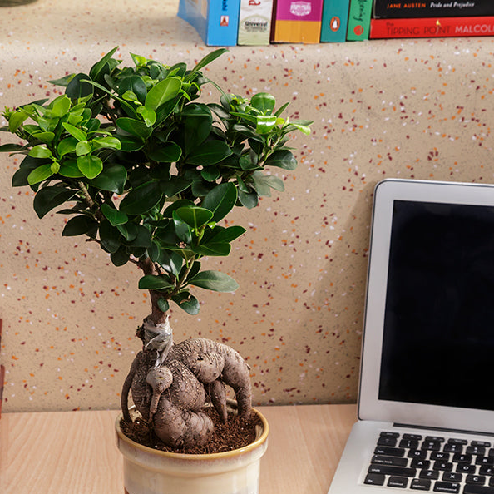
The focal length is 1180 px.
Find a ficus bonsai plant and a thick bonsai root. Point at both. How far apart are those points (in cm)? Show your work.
Ficus bonsai plant: pixel (156, 208), depth: about 86.6 cm
Thick bonsai root: pixel (186, 388), depth: about 89.2 cm
Gap across the image: about 13.6 cm
Depth gap = 89.2 - 86.6 = 2.6 cm
Distance = sqrt(gap across the image^2 + depth gap^2) = sqrt(13.6^2 + 2.6^2) = 13.8 cm
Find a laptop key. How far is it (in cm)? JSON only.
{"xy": [392, 471], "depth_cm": 104.4}
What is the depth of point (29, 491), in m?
1.041
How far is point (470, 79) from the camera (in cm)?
113.5
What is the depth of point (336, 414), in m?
1.195
